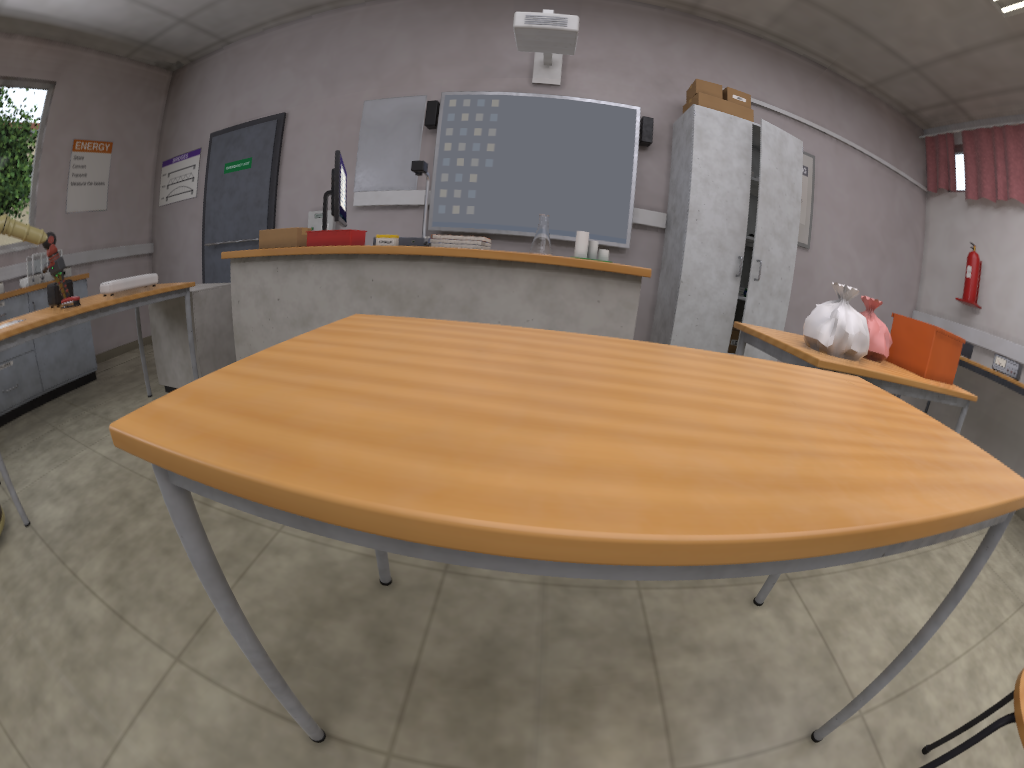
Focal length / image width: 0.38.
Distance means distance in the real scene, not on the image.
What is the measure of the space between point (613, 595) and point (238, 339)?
5.817 ft

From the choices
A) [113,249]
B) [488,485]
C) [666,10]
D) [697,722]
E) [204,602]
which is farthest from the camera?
[113,249]

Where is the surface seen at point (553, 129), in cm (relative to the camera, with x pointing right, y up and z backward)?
(28.0, 171.8, -223.7)

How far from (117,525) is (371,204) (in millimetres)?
2532

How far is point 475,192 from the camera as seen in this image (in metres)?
2.424

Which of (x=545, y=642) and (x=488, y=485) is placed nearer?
(x=488, y=485)

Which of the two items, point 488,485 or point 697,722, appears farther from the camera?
point 697,722

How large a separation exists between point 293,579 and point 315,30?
3.921 meters

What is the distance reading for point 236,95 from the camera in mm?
2249

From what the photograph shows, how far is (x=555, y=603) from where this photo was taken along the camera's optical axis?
0.990m

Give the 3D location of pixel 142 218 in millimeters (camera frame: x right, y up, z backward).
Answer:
(-3909, 1751, -2525)

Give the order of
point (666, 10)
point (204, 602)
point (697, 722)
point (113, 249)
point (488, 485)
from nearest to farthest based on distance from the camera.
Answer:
1. point (488, 485)
2. point (697, 722)
3. point (204, 602)
4. point (666, 10)
5. point (113, 249)

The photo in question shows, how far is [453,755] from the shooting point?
0.536m

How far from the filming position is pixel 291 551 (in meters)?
1.033

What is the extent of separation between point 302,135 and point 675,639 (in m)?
3.799

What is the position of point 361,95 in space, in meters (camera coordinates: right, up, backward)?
(-1.162, 2.228, -2.278)

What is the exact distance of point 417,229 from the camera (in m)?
2.615

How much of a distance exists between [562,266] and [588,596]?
3.415 feet

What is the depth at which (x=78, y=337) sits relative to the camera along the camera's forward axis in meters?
1.673

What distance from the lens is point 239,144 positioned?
2.378 meters

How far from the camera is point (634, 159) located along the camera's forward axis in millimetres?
2256

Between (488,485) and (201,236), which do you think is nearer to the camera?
(488,485)

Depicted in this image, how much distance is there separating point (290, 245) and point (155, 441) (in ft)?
4.460
